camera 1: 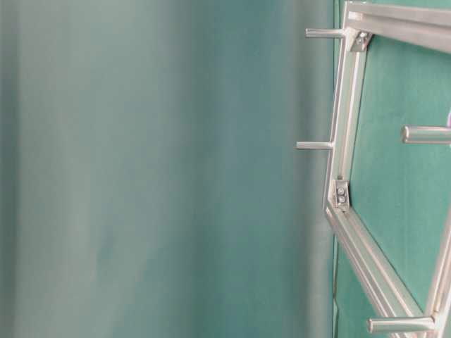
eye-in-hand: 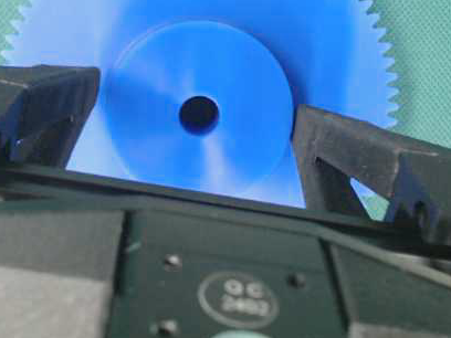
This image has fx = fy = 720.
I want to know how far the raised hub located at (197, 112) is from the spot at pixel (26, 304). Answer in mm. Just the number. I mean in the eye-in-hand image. 102
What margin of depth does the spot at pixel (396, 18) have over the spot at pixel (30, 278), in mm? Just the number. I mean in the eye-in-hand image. 123
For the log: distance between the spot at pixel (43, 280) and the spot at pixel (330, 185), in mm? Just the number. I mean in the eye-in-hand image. 95
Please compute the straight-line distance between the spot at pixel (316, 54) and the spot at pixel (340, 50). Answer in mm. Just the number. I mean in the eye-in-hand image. 6
